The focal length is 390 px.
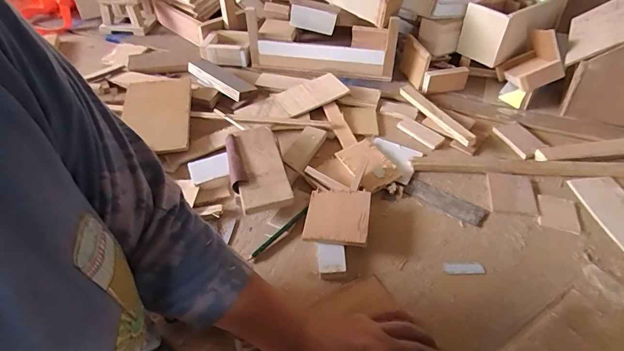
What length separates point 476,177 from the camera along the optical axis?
0.585 metres

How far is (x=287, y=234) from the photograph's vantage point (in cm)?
52.0

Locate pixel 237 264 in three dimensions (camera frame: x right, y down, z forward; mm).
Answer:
(-74, 88, 382)

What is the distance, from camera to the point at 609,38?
60.6cm

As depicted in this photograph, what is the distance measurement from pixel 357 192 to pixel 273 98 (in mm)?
284

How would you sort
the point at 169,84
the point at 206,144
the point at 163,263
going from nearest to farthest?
the point at 163,263, the point at 206,144, the point at 169,84

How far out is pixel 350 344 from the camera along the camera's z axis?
14.51 inches

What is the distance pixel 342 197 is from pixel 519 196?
0.257 meters

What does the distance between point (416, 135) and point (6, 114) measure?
563mm

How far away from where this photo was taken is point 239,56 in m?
0.810

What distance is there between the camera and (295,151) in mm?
620

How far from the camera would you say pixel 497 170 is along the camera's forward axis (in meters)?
0.592

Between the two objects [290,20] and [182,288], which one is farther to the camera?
[290,20]

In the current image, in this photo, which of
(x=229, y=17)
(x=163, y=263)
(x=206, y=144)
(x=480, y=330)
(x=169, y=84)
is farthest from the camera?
(x=229, y=17)

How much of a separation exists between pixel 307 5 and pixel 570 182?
1.792 ft

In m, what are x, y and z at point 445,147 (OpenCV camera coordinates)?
(0.225, -0.048, 0.648)

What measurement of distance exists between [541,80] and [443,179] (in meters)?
0.259

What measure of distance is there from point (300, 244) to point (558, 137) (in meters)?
0.481

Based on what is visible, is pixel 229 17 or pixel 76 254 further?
pixel 229 17

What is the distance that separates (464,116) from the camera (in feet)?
2.248

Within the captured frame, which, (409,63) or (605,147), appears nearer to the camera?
(605,147)

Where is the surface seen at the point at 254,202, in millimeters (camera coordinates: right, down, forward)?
(-77, 36, 518)

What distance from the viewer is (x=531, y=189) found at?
22.26 inches
